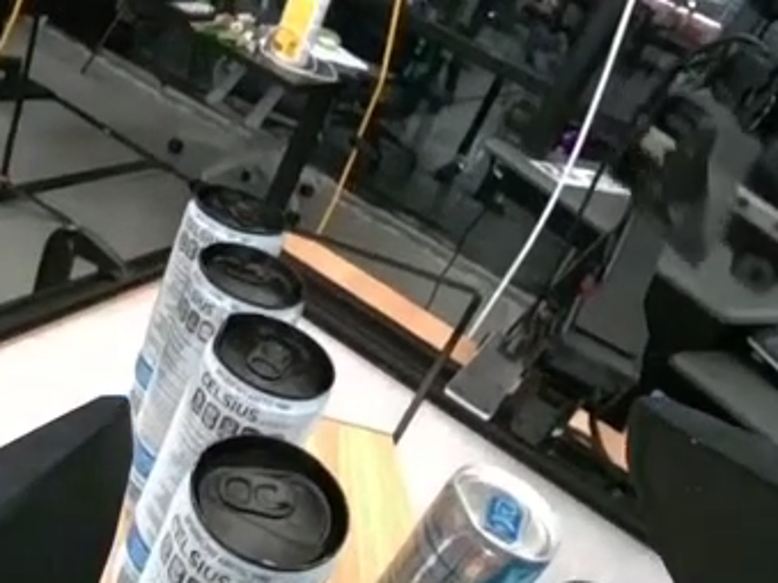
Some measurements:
**When painting this scene from back to front, would the silver canned beverage seen at (226, 216) be painted before the can seen at (251, 538)?**
Yes

**With pixel columns counted from the left edge, is the centre column minus the silver canned beverage seen at (226, 216)'s column positive or negative?**
Positive

**If a depth cutoff kept only the closer of the silver canned beverage seen at (226, 216) and the can seen at (251, 538), would the silver canned beverage seen at (226, 216) be cut out?**
Yes

